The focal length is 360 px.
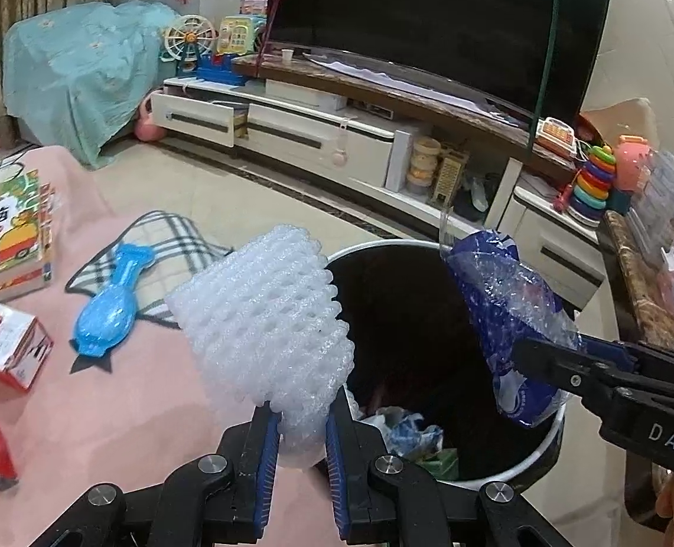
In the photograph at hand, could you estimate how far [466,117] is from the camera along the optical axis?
983 mm

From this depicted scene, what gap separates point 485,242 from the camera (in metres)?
0.179

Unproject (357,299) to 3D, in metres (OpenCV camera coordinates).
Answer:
(0.017, 0.022, 0.308)

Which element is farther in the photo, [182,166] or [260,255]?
[182,166]

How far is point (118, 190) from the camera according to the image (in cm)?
124.5

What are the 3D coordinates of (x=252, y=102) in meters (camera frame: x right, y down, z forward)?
(-0.308, -0.666, 1.275)

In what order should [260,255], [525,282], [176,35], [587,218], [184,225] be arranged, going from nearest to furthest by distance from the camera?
[260,255], [525,282], [184,225], [587,218], [176,35]

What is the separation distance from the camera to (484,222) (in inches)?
45.31

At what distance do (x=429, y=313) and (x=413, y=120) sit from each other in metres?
1.032

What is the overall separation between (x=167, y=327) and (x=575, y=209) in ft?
3.567

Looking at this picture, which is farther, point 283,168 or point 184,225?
point 283,168

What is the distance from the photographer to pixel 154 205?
1196 millimetres

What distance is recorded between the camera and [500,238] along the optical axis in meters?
0.179

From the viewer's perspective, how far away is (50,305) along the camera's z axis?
0.219 m

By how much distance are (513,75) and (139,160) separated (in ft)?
5.086

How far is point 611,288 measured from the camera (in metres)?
0.547

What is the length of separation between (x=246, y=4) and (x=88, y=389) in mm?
1812

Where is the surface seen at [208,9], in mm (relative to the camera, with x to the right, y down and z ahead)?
(-602, -1375, 1421)

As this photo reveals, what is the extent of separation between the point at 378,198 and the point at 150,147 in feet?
3.744

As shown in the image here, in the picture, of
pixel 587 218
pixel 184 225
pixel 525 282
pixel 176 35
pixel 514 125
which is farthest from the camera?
pixel 176 35

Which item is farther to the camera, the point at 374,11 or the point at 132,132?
the point at 132,132

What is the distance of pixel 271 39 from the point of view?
4.033 feet

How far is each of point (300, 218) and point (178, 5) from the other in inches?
57.84
